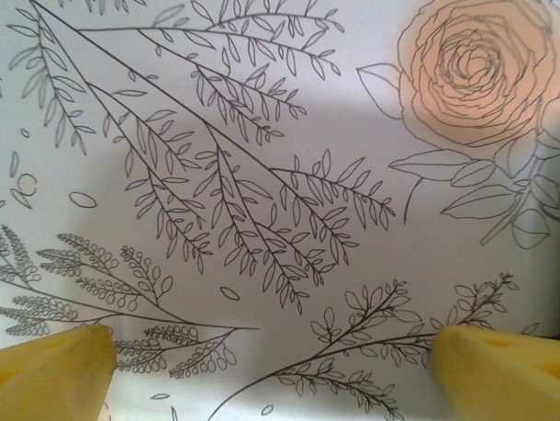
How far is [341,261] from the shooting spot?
9.2cm

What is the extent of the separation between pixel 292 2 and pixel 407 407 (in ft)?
0.36

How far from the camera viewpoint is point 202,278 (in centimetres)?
9.6

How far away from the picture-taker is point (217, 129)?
0.09 m

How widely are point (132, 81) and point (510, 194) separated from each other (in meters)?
0.10

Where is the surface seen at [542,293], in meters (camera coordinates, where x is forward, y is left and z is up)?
(0.088, -0.066, -0.021)

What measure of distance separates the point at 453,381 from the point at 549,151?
0.201 feet

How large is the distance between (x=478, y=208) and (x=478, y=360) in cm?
3.6

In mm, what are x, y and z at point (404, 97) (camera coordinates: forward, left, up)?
(87, -31, 28)

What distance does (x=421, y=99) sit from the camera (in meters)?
0.09

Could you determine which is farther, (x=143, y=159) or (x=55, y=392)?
(x=143, y=159)

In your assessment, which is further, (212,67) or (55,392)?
(212,67)

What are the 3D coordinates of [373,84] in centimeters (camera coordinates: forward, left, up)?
(8.8, -2.3, 3.1)

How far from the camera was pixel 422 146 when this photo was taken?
8.8 centimetres

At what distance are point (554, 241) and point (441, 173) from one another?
0.106 feet

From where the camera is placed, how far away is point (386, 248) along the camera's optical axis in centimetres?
9.1

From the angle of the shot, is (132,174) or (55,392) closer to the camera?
(55,392)

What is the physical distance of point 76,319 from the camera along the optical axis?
101 mm

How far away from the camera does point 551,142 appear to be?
8.5cm

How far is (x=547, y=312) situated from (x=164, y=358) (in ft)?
0.33

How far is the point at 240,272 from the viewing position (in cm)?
9.5
